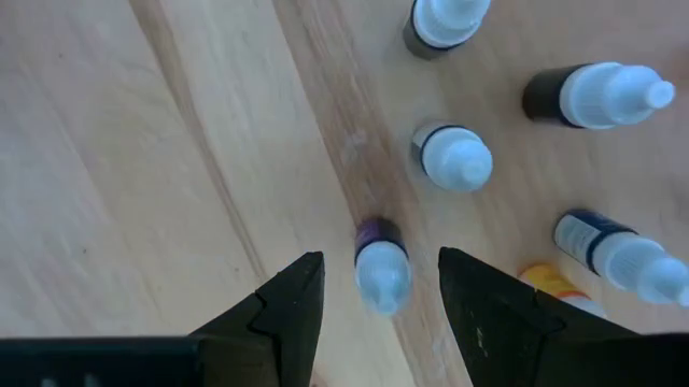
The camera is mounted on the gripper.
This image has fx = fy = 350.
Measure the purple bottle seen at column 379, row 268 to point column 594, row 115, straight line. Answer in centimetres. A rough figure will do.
7
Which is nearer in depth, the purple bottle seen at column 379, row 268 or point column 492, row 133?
purple bottle seen at column 379, row 268
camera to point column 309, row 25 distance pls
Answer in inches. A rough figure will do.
5
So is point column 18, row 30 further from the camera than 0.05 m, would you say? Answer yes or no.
yes
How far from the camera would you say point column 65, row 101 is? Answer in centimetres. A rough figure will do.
13
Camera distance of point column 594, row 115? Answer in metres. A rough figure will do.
0.09
